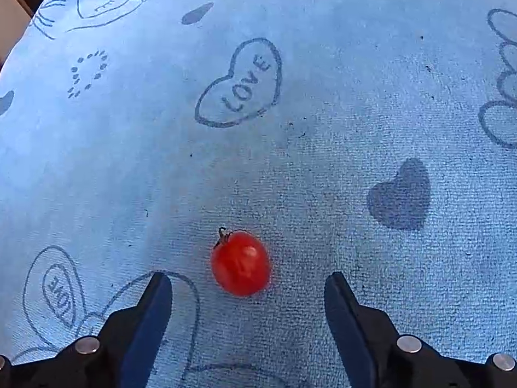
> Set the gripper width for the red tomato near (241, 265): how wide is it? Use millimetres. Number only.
26
